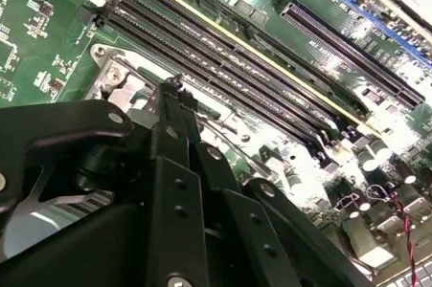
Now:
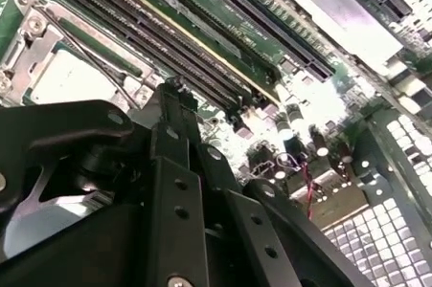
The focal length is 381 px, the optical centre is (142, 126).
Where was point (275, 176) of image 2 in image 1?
[359, 208]
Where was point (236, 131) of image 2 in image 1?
[323, 167]
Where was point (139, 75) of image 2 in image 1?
[217, 117]
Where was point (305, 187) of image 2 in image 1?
[393, 217]
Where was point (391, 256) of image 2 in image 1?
out of view
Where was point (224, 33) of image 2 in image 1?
[309, 68]
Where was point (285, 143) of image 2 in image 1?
[367, 173]
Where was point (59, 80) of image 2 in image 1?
hidden
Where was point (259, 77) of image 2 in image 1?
[353, 111]
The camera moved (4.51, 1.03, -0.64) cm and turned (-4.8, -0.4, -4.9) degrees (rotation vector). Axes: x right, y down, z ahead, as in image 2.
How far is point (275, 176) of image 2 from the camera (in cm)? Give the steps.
Match in image 1: (359, 208)
Lens distortion: small
Without the rotation = (359, 208) rotated by (4.8, 0.4, 4.9) degrees = (353, 193)
Shift in x = 353 - 275 = 78 px
Pixels from centre = 353 - 142 = 211 px
Depth = (focal length * move right - pixels from centre * move ahead) / shift = (381 * 4.51 - 211 * (-0.64)) / 78 = (1718.31 - (-135.04)) / 78 = 1853.35 / 78 = 23.8 cm
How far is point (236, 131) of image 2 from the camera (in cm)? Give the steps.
Match in image 1: (323, 167)
Lens distortion: small
Without the rotation = (323, 167) rotated by (4.8, 0.4, 4.9) degrees = (322, 150)
Shift in x = 322 - 236 = 86 px
Pixels from centre = 322 - 142 = 180 px
Depth = (focal length * move right - pixels from centre * move ahead) / shift = (381 * 4.51 - 180 * (-0.64)) / 86 = (1718.31 - (-115.2)) / 86 = 1833.51 / 86 = 21.3 cm
